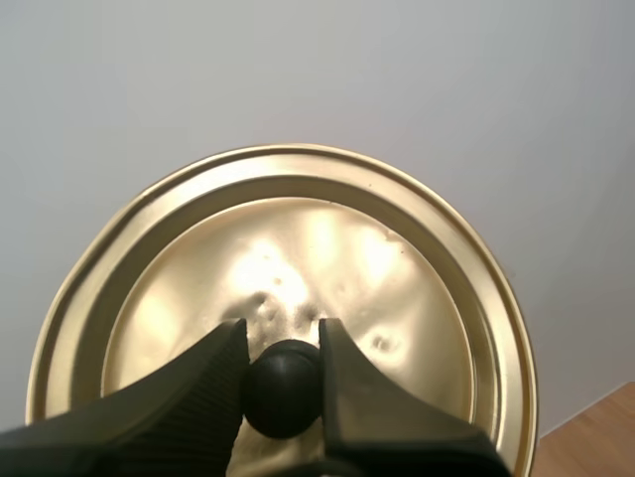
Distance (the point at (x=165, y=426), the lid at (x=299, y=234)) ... 92 mm
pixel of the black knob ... (x=283, y=391)
